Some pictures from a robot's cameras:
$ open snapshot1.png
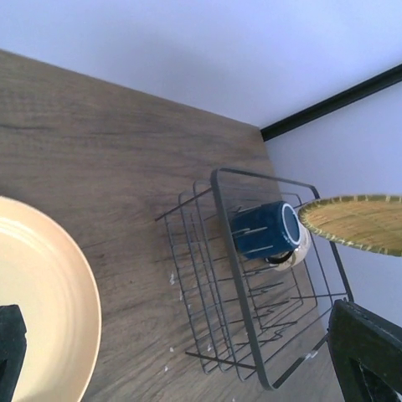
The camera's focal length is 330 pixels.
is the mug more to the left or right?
right

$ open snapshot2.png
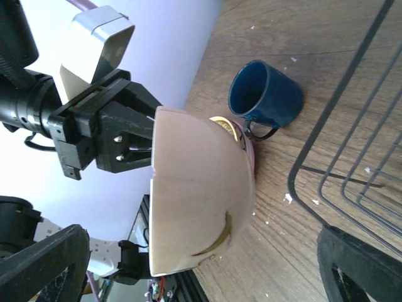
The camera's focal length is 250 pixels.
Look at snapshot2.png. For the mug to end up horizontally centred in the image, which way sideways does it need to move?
left

